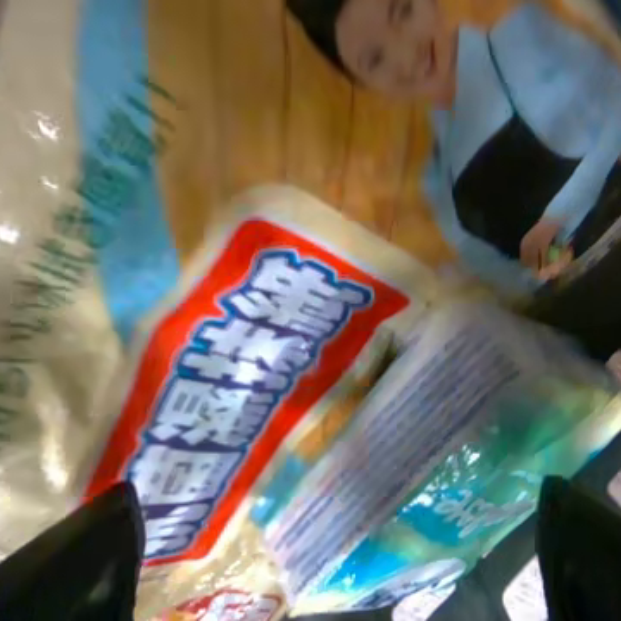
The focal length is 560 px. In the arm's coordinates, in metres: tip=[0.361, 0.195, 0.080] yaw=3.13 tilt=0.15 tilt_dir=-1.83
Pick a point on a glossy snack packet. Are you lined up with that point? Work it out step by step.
Glossy snack packet: at (257, 347)
Where the gripper would land: (335, 435)
Offset right in the picture ≈ -0.014 m
Offset up in the picture ≈ 0.025 m
Picture right, in the arm's axes = (cos(yaw), sin(yaw)) = (cos(3.13), sin(3.13)) = (-1.000, 0.012)
Picture up, in the arm's axes = (-sin(yaw), cos(yaw)) = (-0.012, -1.000)
Move = offset right × picture right + offset up × picture up = -0.014 × (-1.000, 0.012) + 0.025 × (-0.012, -1.000) = (0.014, -0.025) m
New position = tip + move = (0.361, 0.195) + (0.014, -0.025) = (0.375, 0.170) m
Distance to move = √(0.014² + (-0.025)²) = 0.029 m
Lined up (within 0.02 m)? 0.029 ≥ 0.02, so no
